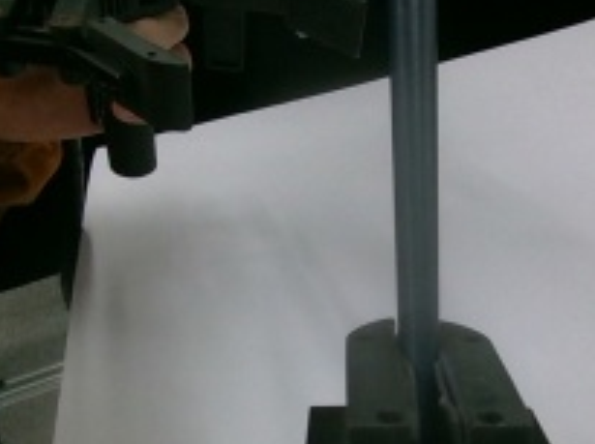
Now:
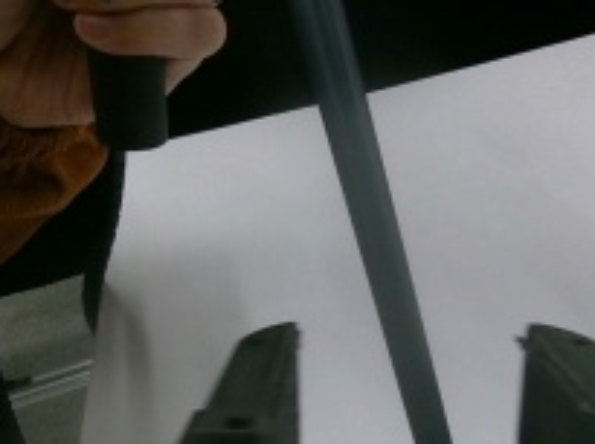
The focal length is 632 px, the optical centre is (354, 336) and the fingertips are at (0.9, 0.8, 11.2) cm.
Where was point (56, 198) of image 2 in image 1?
[22, 192]
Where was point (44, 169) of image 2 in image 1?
[13, 168]
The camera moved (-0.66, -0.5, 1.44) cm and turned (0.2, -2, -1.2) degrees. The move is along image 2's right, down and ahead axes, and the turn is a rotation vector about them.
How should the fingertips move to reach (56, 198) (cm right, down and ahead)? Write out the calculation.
In image 1: (22, 192)
Lens distortion: small
With the camera's turn undone = (22, 192) rotated by (-0.2, 2, 1.2) degrees = (53, 190)
Disparity in y = 190 − 198 = -8 px, too small to triangulate
Depth ≈ 24.9 cm
Right of the camera = (x − centre x) × depth / focal length = (56 − 354) × 24.9 / 632 = -11.7 cm
Down from the camera = (y − centre y) × depth / focal length = (198 − 336) × 24.9 / 632 = -5.4 cm
From the fingertips = (right, down, depth) − fingertips = (-11.7, -5.4, 24.9) − (0.9, 0.8, 11.2) = (-12.6, -6.2, 13.7) cm
Between the fingers? no
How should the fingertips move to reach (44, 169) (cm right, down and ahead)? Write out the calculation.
In image 1: (13, 168)
Lens distortion: small
With the camera's turn undone = (13, 168) rotated by (-0.2, 2, 1.2) degrees = (45, 167)
Disparity in y = 167 − 169 = -2 px, too small to triangulate
Depth ≈ 24.2 cm
Right of the camera = (x − centre x) × depth / focal length = (44 − 354) × 24.2 / 632 = -11.9 cm
Down from the camera = (y − centre y) × depth / focal length = (169 − 336) × 24.2 / 632 = -6.4 cm
From the fingertips = (right, down, depth) − fingertips = (-11.9, -6.4, 24.2) − (0.9, 0.8, 11.2) = (-12.8, -7.2, 13.0) cm
Between the fingers? no
